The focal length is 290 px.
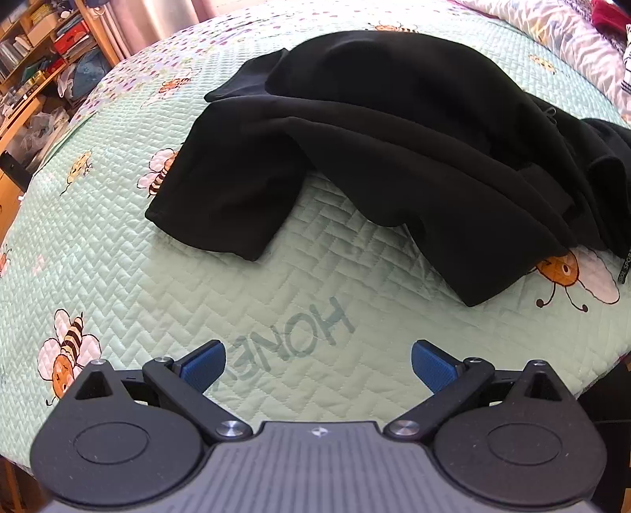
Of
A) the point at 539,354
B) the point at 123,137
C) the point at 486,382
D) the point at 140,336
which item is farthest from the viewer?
the point at 123,137

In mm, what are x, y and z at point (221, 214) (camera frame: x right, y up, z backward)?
(-99, 57, -281)

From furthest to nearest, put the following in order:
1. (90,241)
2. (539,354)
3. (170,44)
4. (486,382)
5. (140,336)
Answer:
(170,44), (90,241), (140,336), (539,354), (486,382)

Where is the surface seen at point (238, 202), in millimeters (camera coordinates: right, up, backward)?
(-81, 68, -278)

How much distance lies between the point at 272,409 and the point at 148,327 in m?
0.153

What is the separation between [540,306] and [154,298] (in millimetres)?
380

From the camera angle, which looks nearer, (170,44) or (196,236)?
(196,236)

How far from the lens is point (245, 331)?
0.246m

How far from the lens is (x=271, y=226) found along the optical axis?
0.931ft

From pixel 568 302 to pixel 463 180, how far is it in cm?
17.5

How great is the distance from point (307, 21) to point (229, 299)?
867 millimetres

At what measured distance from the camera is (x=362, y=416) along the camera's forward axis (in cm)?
20.3

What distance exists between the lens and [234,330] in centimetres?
24.8

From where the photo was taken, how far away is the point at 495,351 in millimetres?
207

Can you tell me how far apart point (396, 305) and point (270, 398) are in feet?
0.419

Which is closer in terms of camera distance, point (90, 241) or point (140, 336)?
point (140, 336)

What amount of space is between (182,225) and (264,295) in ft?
0.404

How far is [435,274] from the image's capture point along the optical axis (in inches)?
9.68

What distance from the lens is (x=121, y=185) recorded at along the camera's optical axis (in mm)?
381

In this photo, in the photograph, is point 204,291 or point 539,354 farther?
point 204,291

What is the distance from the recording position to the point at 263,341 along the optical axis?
240mm

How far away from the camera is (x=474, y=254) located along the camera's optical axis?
0.192m

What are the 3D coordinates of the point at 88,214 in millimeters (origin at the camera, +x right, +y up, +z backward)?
(-382, 95, -370)
